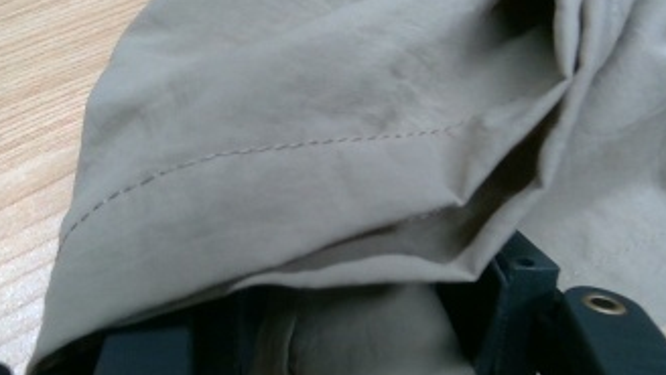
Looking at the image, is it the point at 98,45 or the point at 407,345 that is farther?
the point at 98,45

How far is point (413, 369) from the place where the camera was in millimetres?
82

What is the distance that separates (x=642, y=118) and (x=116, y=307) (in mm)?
129

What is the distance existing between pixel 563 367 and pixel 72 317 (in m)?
0.07

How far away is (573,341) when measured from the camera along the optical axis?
6.4cm

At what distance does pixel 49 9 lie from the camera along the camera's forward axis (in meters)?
0.16

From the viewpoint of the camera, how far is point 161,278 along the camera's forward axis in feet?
0.22

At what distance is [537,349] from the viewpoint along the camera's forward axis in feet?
0.24

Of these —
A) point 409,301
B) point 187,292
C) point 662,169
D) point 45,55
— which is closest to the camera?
point 187,292

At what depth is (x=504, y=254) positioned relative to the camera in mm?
79

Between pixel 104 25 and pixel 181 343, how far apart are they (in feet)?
0.46

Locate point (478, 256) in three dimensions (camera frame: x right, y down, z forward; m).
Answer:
(0.026, 0.012, 0.080)

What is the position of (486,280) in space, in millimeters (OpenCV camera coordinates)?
(27, 17, 79)

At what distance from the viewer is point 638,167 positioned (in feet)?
0.38

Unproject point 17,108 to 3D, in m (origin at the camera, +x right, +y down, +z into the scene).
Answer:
(-0.099, -0.025, 0.133)

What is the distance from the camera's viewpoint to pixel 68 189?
118 mm

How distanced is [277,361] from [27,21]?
15.5cm

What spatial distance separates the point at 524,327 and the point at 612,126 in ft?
0.22

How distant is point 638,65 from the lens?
13.2cm

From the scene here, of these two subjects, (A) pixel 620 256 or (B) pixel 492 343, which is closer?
(B) pixel 492 343

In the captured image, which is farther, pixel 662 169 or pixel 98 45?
pixel 98 45

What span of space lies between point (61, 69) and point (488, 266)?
14.4 centimetres

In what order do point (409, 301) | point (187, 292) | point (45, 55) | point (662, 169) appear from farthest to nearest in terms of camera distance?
point (45, 55)
point (662, 169)
point (409, 301)
point (187, 292)
